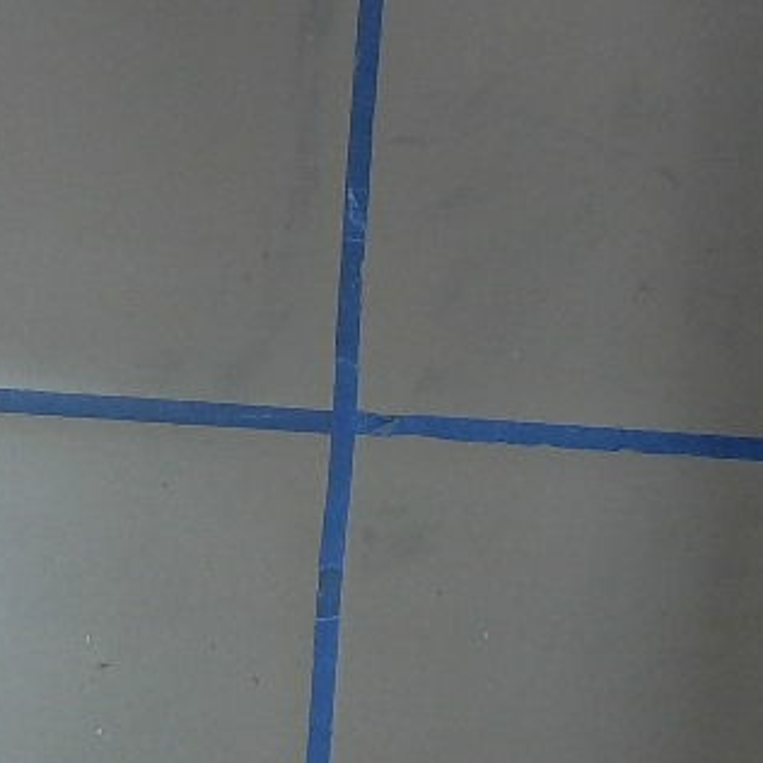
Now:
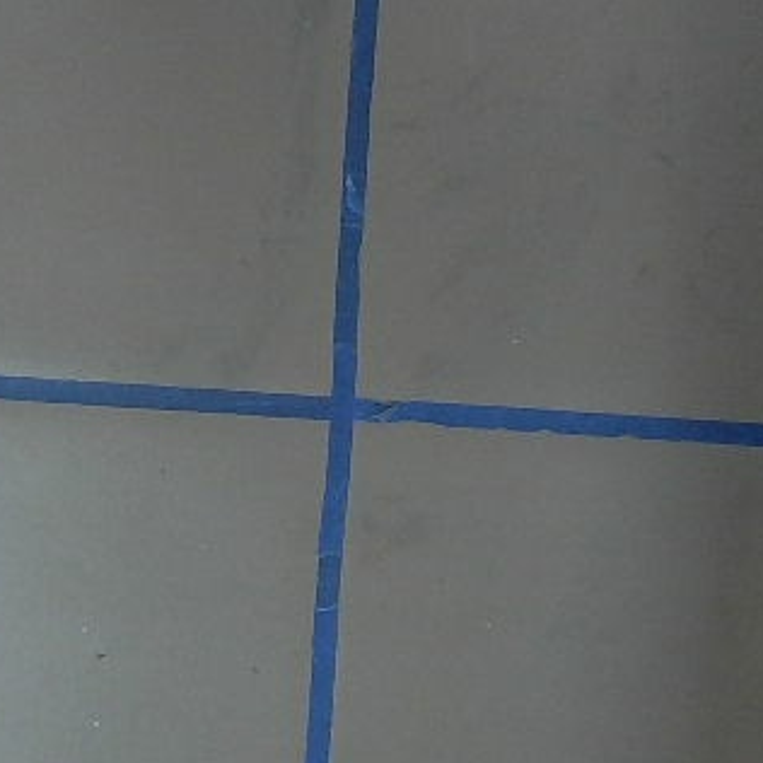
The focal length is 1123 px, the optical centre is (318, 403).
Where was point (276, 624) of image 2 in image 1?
[277, 635]
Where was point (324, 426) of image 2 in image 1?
[326, 439]
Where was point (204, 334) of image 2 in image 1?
[206, 348]
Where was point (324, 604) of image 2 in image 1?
[325, 616]
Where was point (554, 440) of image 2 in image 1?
[553, 454]
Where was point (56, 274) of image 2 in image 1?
[59, 288]
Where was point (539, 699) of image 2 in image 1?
[537, 709]
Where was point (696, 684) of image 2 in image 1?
[692, 695]
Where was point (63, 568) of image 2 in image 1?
[67, 579]
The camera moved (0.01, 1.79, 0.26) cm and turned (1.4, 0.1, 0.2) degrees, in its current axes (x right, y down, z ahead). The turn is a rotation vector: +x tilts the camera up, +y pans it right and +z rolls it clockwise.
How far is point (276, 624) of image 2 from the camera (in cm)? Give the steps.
Same point in image 1: (277, 635)
Lens distortion: small
Corrected for the turn = (277, 635) rotated by (-1.4, -0.1, -0.2) degrees = (276, 664)
Parallax in y = 664 − 624 = 40 px
Pixels from centre = 664 − 403 = 261 px
Depth = (focal length × move down − pixels from centre × move ahead) ÷ parallax = (1123 × 1.79 − 261 × 0.26) ÷ 40 = (2010.17 − 67.86) ÷ 40 = 1942.31 ÷ 40 = 48.6 cm
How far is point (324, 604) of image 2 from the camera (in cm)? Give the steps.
Same point in image 1: (325, 616)
Lens distortion: small
Corrected for the turn = (325, 616) rotated by (-1.4, -0.1, -0.2) degrees = (324, 645)
Parallax in y = 645 − 604 = 41 px
Pixels from centre = 645 − 403 = 242 px
Depth = (focal length × move down − pixels from centre × move ahead) ÷ parallax = (1123 × 1.79 − 242 × 0.26) ÷ 41 = (2010.17 − 62.92) ÷ 41 = 1947.25 ÷ 41 = 47.5 cm
